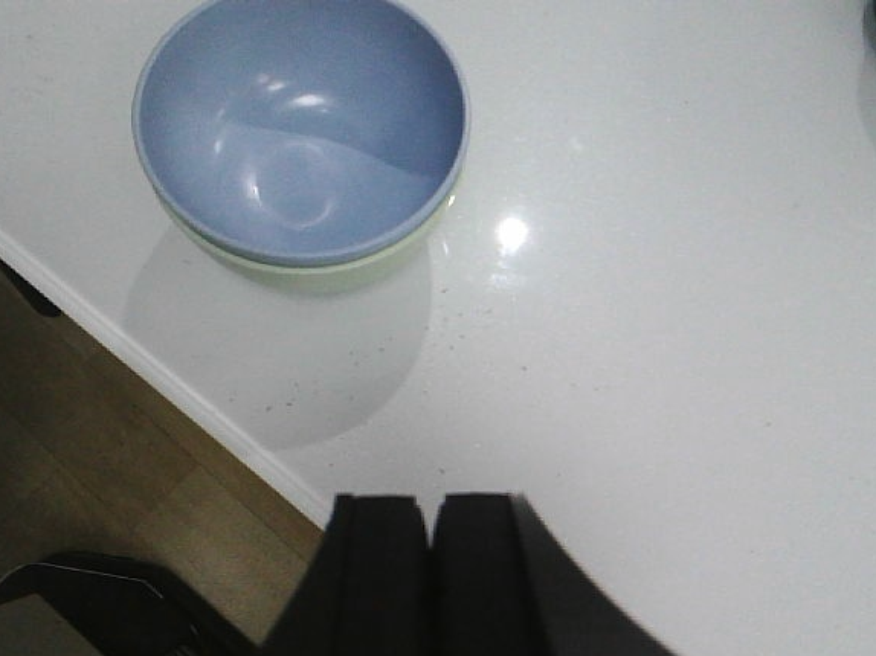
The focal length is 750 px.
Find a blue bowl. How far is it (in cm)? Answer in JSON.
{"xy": [301, 125], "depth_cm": 36.1}
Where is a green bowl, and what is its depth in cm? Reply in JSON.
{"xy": [316, 273], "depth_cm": 29.3}
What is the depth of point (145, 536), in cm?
104.3
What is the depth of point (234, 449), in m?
0.324
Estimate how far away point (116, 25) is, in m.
0.413
